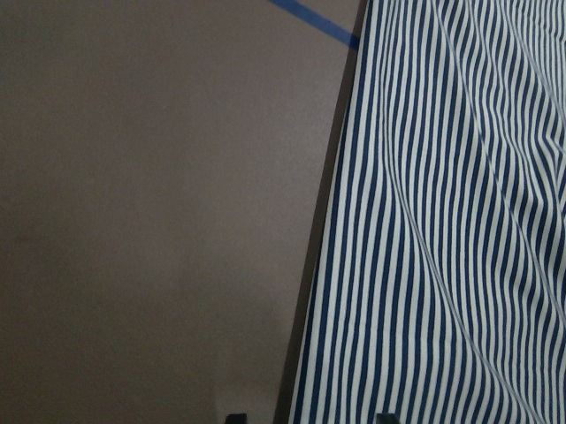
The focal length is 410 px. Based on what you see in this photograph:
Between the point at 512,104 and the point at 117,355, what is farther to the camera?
the point at 512,104

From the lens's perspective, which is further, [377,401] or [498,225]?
[498,225]

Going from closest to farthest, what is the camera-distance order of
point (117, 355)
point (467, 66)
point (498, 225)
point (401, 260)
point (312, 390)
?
point (117, 355) → point (312, 390) → point (401, 260) → point (498, 225) → point (467, 66)

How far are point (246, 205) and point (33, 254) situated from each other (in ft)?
0.284

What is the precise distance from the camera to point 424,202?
0.765 ft

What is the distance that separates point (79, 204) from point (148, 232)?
0.093ft

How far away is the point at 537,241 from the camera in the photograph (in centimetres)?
25.9

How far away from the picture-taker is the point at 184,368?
0.537 feet

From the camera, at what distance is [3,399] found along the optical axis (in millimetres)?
139

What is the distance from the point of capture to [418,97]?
0.815 feet

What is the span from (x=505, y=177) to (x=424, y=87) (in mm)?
77

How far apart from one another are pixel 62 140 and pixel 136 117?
0.103 ft

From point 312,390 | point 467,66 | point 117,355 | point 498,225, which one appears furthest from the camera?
point 467,66

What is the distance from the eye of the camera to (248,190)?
192 mm

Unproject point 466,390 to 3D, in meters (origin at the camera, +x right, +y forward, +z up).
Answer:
(0.093, 0.209, -0.090)

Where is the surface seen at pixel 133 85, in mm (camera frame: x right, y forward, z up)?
(-66, 182, 57)

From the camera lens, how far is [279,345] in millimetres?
181

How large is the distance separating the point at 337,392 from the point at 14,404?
12.5 cm

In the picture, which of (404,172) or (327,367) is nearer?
(327,367)

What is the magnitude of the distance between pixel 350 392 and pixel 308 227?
78 millimetres

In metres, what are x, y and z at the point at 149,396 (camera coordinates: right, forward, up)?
(-0.051, 0.157, -0.069)

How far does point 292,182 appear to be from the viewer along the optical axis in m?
0.202

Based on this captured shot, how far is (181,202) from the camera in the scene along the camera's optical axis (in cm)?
17.8
